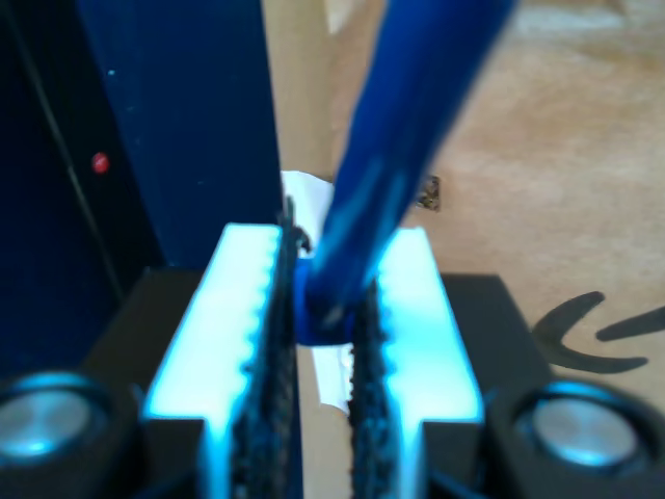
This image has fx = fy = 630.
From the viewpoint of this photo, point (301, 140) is 28.1 cm away.
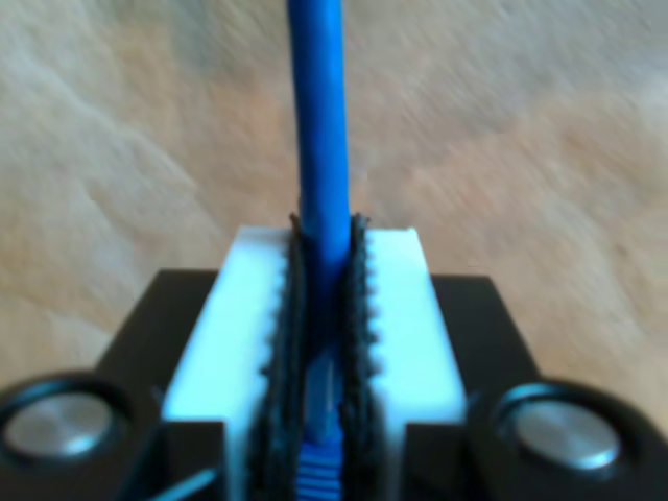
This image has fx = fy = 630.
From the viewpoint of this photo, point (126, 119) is 12.5 cm away.
